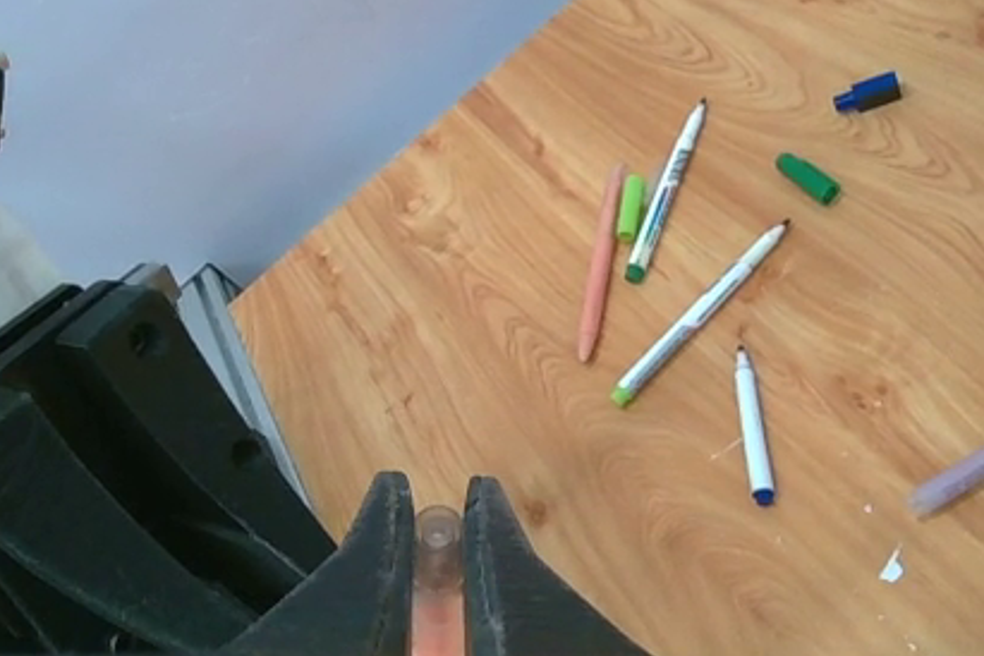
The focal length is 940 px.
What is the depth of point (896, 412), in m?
0.414
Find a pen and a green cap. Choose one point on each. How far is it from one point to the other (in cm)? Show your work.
Pen: at (721, 293), depth ≈ 48.8 cm
Green cap: at (817, 185), depth ≈ 48.9 cm
Difference across the image ≈ 7.7 cm
Depth difference = 48.9 - 48.8 = 0.1 cm
Distance = √(difference across the image² + depth difference²) = √(7.7² + 0.1²) = 7.7 cm
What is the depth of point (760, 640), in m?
0.395
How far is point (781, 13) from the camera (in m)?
0.581
